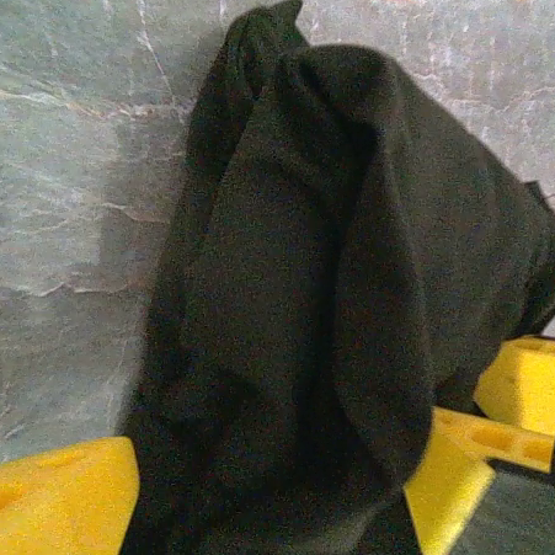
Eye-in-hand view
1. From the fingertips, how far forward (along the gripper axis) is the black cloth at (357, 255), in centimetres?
1.4cm
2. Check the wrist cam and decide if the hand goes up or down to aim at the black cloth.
Up
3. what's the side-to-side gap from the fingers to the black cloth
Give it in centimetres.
0.3cm right
